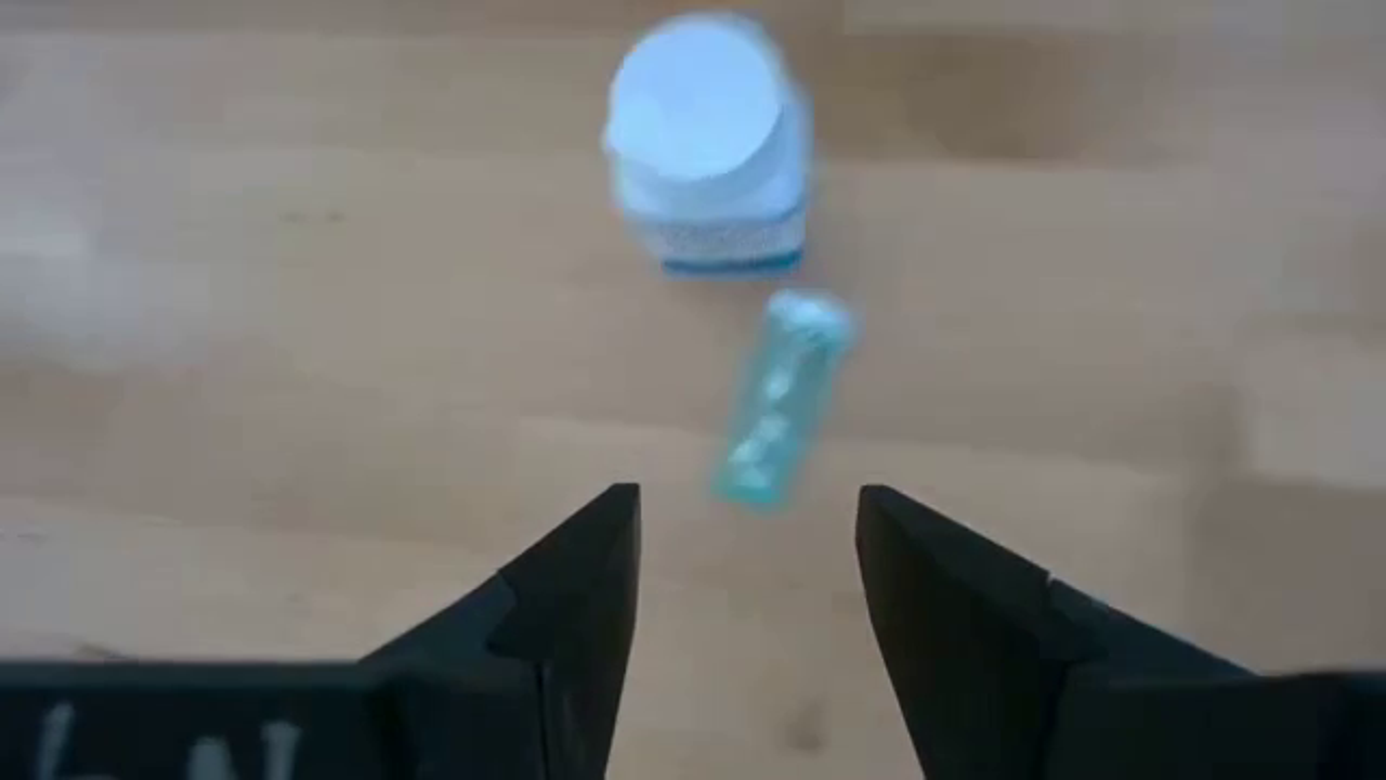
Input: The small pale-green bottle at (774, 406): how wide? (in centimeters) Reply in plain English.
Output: The real width of the small pale-green bottle at (774, 406) is roughly 2.6 cm.
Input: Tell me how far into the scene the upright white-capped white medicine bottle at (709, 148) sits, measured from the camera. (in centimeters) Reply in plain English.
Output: The upright white-capped white medicine bottle at (709, 148) is at a depth of 14.5 cm.
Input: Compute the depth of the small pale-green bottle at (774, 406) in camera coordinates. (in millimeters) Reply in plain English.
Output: Measured from the camera, the small pale-green bottle at (774, 406) is 220 mm away.
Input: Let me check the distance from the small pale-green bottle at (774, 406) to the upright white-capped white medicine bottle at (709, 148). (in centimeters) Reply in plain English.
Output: A string stretched from the small pale-green bottle at (774, 406) to the upright white-capped white medicine bottle at (709, 148) would measure 9.6 cm.
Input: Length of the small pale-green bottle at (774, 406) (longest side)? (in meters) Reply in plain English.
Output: At its longest, the small pale-green bottle at (774, 406) measures roughly 0.069 m.
